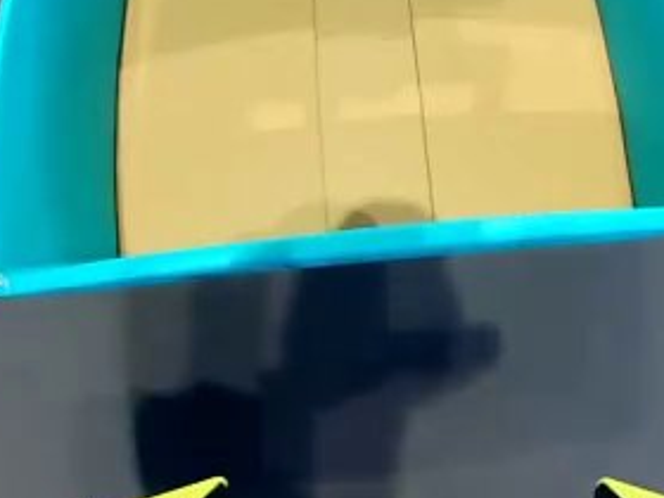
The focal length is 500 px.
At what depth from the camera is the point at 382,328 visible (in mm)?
316

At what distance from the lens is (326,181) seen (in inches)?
12.55

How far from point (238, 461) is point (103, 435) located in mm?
107

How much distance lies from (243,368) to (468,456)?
0.163 m

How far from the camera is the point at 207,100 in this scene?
325mm

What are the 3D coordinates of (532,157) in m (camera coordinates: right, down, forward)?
(0.131, -0.063, 0.312)

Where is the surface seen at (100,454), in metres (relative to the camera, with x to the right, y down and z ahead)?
(-0.179, 0.146, 0.326)

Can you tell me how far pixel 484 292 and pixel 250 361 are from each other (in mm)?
160

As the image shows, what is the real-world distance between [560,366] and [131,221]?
1.015 feet

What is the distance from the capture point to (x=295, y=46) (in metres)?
0.322

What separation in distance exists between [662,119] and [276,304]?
0.274 metres

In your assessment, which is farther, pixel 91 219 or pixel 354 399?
pixel 354 399

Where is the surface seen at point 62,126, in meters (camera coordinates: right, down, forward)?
(-0.159, -0.073, 0.257)

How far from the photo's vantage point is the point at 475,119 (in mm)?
315

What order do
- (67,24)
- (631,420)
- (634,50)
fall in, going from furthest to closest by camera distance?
(631,420)
(634,50)
(67,24)

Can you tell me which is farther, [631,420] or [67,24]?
[631,420]

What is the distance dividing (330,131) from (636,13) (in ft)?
0.729

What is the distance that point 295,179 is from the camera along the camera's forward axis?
320 mm

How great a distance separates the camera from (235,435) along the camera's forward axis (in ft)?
1.049

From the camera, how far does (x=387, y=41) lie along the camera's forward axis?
0.319 metres

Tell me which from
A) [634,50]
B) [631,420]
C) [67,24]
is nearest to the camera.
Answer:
[67,24]

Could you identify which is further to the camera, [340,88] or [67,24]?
[340,88]

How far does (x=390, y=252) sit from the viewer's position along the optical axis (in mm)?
184
